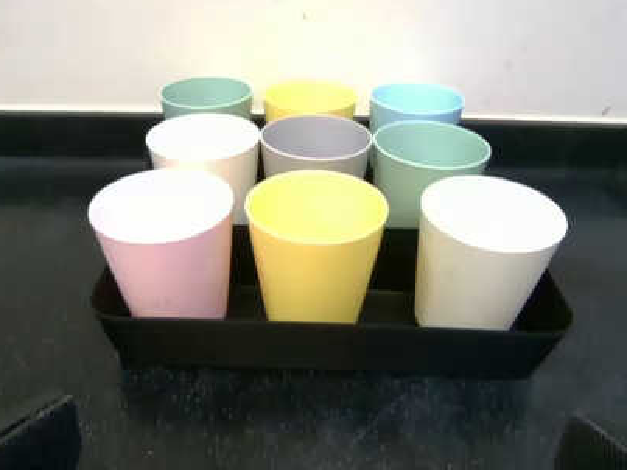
**Sweeping your eyes across the image from right to left, which do you reach first, the yellow cup at (315, 209) or the pink cup at (159, 212)?
1: the pink cup
2: the yellow cup**
2

**To drag a cursor across this photo from the yellow cup at (315, 209) to the pink cup at (159, 212), which way would you move the mouse, right or left?
1: left
2: right**
1

